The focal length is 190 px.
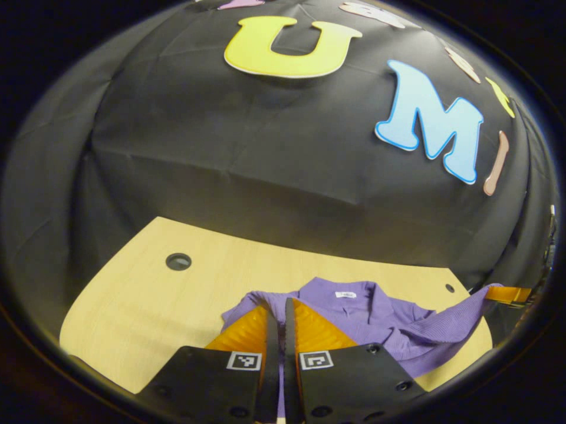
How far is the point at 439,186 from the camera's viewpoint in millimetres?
392

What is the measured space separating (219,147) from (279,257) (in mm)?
344

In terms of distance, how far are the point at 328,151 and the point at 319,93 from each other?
0.155 m

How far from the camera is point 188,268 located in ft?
1.149

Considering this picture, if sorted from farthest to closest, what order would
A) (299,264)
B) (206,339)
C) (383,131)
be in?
(299,264) → (383,131) → (206,339)

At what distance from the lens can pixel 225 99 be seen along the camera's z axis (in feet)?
1.144

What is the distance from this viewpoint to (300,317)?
0.108 meters

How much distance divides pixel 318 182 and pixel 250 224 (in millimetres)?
211

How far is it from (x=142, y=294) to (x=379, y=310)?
49.2cm

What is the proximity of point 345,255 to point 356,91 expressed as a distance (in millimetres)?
501

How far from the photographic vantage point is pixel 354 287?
0.403 meters

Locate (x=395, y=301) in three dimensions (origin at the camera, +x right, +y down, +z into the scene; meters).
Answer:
(0.296, 0.262, 0.374)

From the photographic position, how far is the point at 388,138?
355 millimetres

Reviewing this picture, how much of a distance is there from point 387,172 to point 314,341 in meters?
0.426

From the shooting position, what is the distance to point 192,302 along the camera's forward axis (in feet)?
0.899

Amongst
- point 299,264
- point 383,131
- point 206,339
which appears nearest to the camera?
point 206,339

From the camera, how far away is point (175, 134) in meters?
0.384

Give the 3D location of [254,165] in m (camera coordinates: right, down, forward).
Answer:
(-0.063, -0.121, 0.411)

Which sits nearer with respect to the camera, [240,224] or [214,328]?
[214,328]

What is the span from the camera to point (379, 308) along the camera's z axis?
333mm

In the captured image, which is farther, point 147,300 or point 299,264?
point 299,264

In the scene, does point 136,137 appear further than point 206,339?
Yes

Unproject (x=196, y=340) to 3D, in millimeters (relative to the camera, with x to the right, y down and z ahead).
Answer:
(-134, 227, 206)
